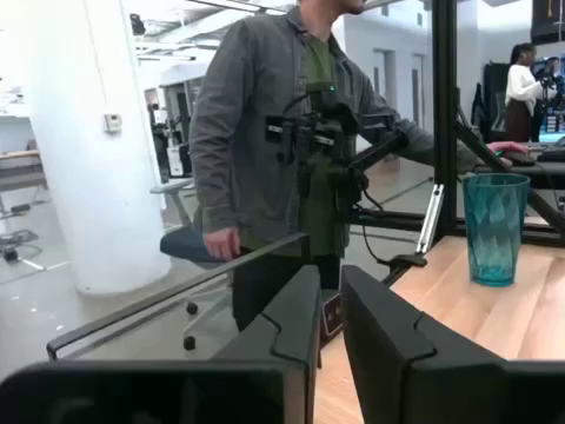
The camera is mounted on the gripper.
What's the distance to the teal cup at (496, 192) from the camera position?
Maybe 53.3 centimeters.
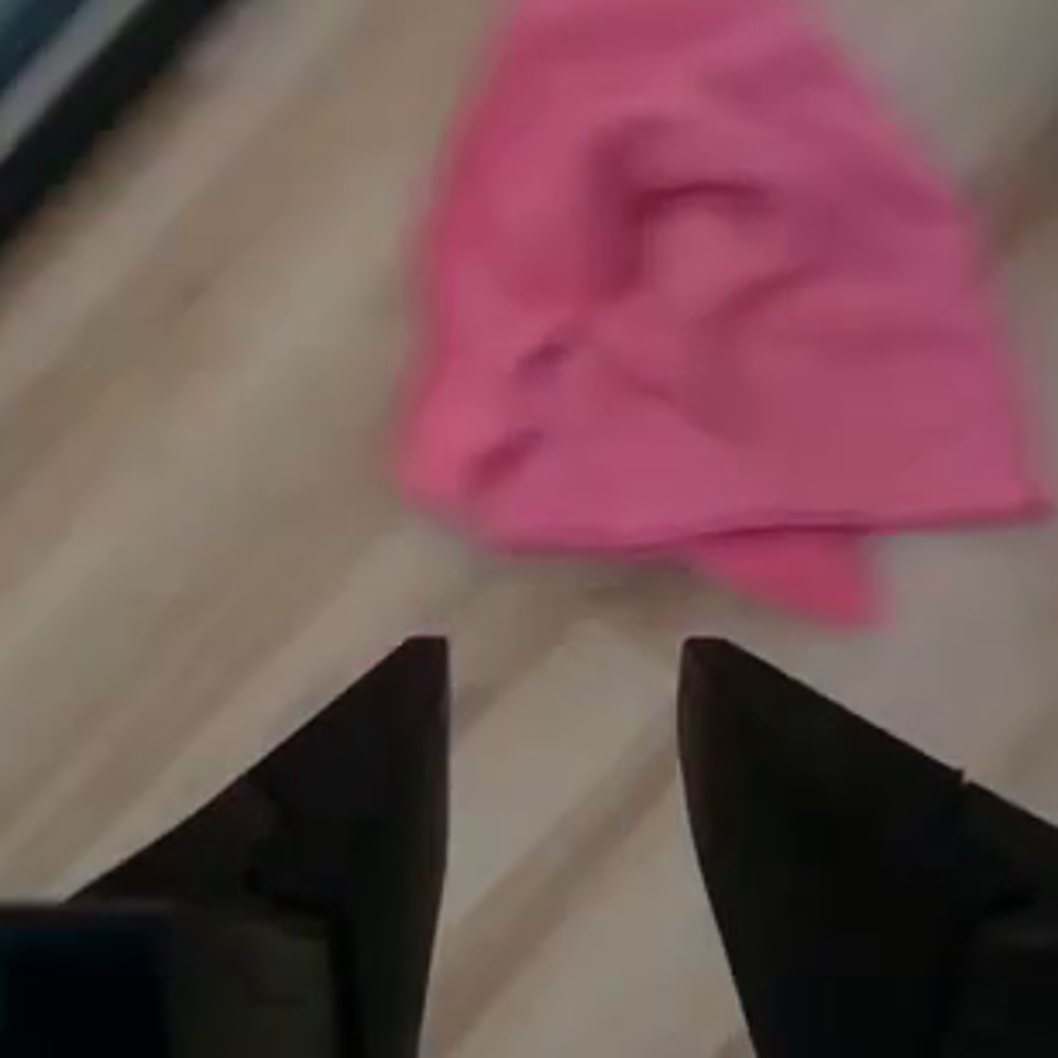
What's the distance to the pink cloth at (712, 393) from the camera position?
Maybe 36.4 centimeters.
